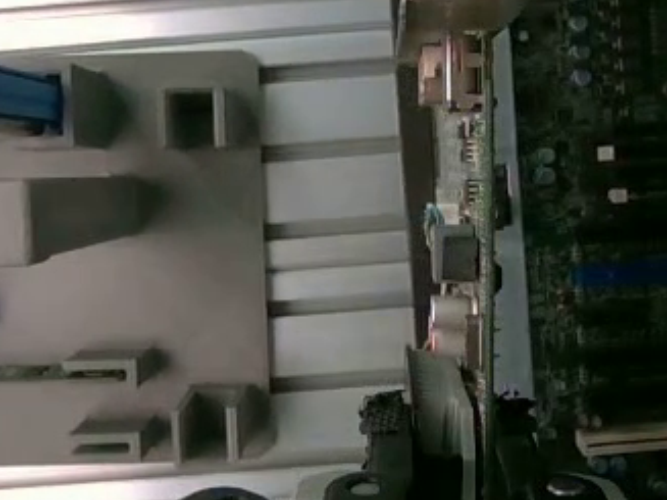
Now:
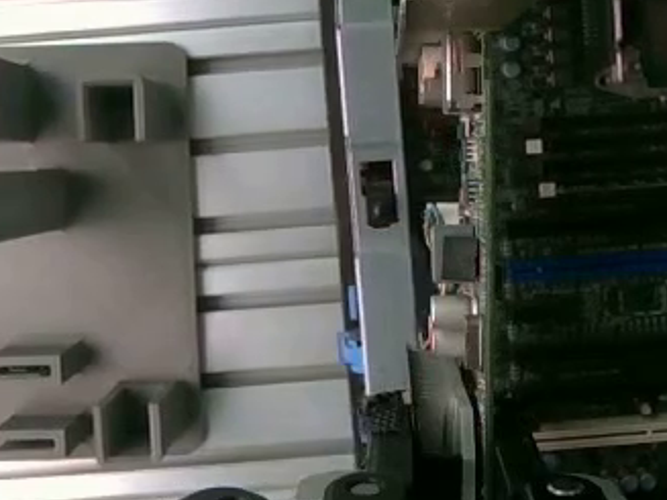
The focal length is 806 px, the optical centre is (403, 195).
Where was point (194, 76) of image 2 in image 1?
[266, 84]
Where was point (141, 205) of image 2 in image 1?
[213, 211]
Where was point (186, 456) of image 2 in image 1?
[257, 459]
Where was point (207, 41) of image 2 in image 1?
[281, 50]
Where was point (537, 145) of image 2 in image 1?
[609, 152]
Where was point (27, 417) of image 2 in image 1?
[101, 421]
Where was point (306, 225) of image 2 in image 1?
[377, 231]
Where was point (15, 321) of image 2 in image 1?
[87, 326]
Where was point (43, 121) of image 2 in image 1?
[117, 128]
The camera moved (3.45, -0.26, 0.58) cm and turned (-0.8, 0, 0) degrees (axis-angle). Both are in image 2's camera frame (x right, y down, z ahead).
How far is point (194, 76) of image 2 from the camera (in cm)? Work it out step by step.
Same point in image 1: (266, 84)
Lens distortion: small
Without the rotation = (266, 84) rotated by (0.8, 0, 0) degrees = (266, 73)
Parallax in x = 266 - 194 = 72 px
Pixels from centre = 266 - 403 = -137 px
Depth = (focal length × move right - pixels from centre × move ahead) / parallax = (806 × 3.45 - (-137) × 0.58) / 72 = (2780.7 - (-79.46)) / 72 = 2860.16 / 72 = 39.7 cm
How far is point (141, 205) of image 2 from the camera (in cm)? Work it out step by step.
Same point in image 1: (213, 211)
Lens distortion: small
Without the rotation = (213, 211) rotated by (0.8, 0, 0) degrees = (213, 200)
Parallax in x = 213 - 141 = 72 px
Pixels from centre = 213 - 403 = -190 px
Depth = (focal length × move right - pixels from centre × move ahead) / parallax = (806 × 3.45 - (-190) × 0.58) / 72 = (2780.7 - (-110.2)) / 72 = 2890.9 / 72 = 40.2 cm
